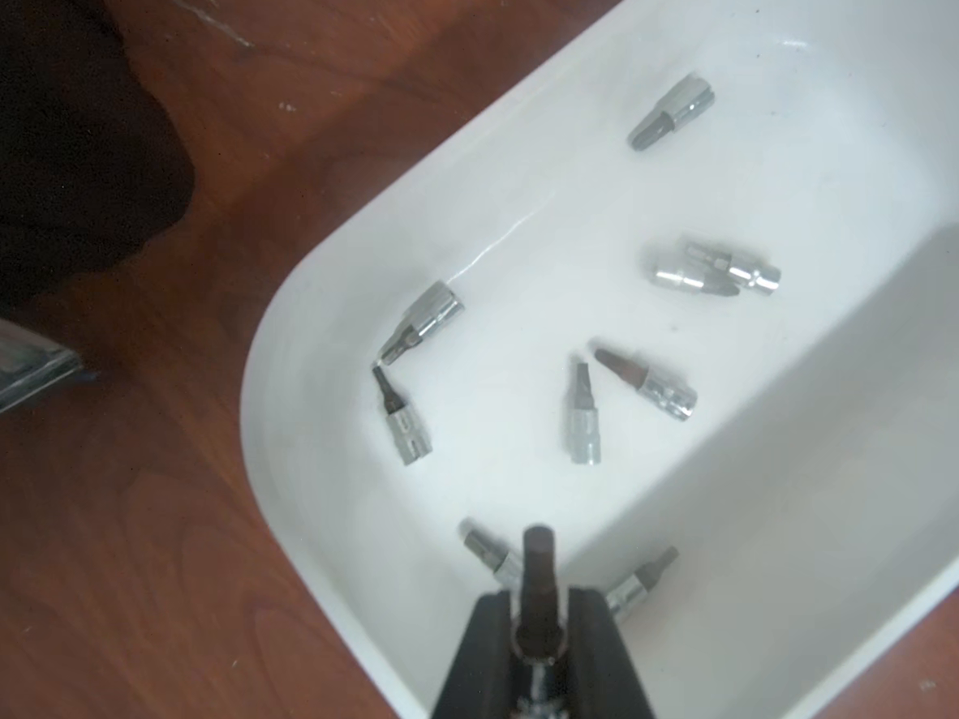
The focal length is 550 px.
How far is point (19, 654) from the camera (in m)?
0.196
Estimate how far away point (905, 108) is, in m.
0.211
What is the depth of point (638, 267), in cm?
20.7
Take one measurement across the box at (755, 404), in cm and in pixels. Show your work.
Real size ≈ 16.5 cm
Endpoints: (508, 93), (923, 617)
Size in pixels = √((923 − 508)² + (617 − 93)²) = 668 px
